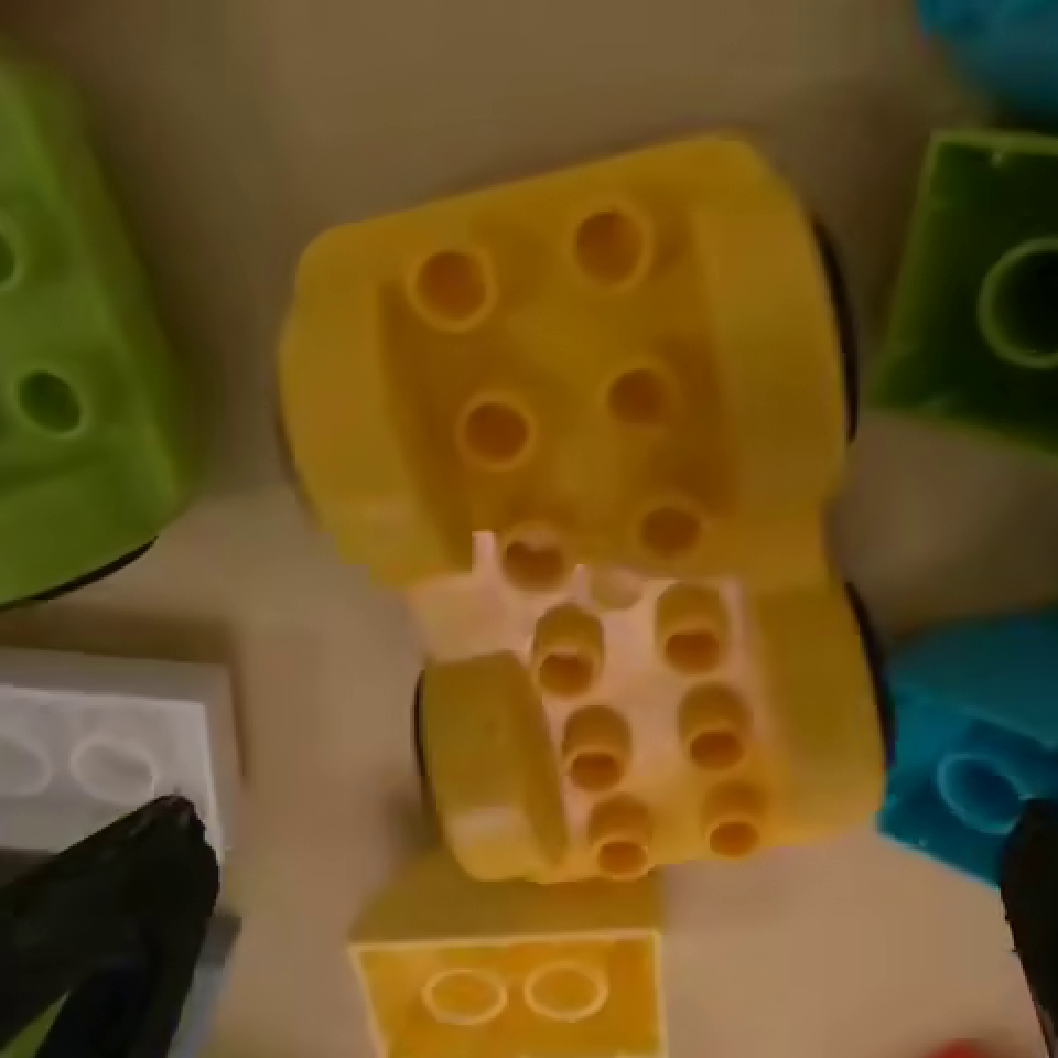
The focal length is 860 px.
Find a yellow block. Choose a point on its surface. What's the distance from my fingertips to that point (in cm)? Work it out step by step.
Where the fingertips would meet: at (600, 849), depth ≈ 9.5 cm
Yellow block: at (472, 968), depth ≈ 13.6 cm
Ahead = object depth − fingertip depth = 13.6 − 9.5 = 4.1 cm
Right of the fingertips ≈ -2.0 cm
Down from the fingertips ≈ 3.4 cm
Total distance = √(ahead² + right² + down²) = √(4.1² + (-2.0)² + 3.4²) = 5.7 cm
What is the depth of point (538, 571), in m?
0.104
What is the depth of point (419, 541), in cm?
9.6
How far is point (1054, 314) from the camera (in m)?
0.097
